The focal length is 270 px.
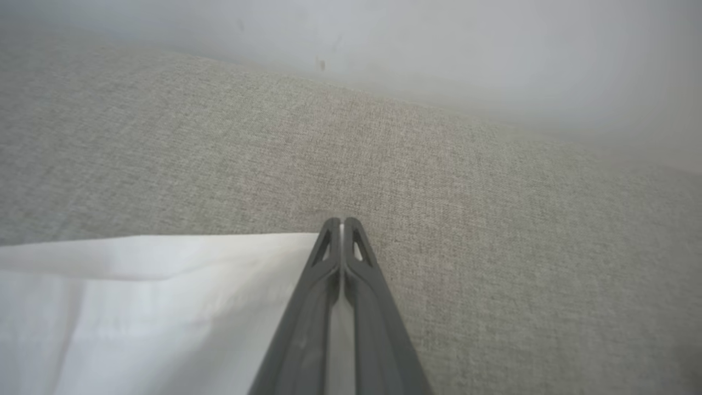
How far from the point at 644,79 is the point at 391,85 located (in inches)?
8.23

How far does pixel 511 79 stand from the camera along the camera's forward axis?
0.770 ft

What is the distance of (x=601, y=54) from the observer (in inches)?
7.78

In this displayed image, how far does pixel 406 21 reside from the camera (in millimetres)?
214

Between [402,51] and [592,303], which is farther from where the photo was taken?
[402,51]

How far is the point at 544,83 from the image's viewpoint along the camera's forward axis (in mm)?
230

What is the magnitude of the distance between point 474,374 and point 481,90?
9.48 inches

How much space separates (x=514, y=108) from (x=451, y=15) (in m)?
0.114

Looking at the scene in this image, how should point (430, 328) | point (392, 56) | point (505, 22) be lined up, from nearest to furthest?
point (430, 328), point (505, 22), point (392, 56)

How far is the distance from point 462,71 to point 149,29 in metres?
0.319

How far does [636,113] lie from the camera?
0.755 feet

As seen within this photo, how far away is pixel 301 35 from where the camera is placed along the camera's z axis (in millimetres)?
244

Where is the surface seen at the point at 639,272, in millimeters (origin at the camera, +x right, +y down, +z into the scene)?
(141, 37, 123)

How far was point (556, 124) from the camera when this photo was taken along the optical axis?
26.3 centimetres

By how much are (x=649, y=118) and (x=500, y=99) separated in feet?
0.437

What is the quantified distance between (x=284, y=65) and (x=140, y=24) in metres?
0.156

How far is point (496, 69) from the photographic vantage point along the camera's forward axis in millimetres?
230

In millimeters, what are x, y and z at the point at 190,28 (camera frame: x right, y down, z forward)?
(-158, -167, 262)

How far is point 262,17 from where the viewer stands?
23.7 centimetres

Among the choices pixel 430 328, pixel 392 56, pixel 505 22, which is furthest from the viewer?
pixel 392 56

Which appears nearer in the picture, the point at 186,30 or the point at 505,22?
the point at 505,22

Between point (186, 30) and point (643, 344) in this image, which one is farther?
point (186, 30)

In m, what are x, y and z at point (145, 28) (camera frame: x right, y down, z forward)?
(-0.213, -0.176, 0.272)
